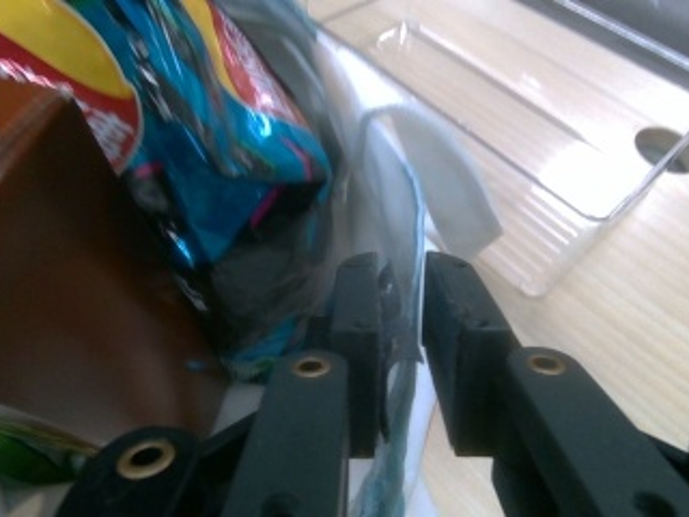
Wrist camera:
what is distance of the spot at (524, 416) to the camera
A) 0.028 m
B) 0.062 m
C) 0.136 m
B) 0.062 m
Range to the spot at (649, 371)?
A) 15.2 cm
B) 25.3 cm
B) 25.3 cm
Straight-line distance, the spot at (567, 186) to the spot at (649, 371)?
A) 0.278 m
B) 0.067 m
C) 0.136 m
C) 0.136 m
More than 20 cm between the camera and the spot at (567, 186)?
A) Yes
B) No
A) Yes
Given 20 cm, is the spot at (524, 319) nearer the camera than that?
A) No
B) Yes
A) No
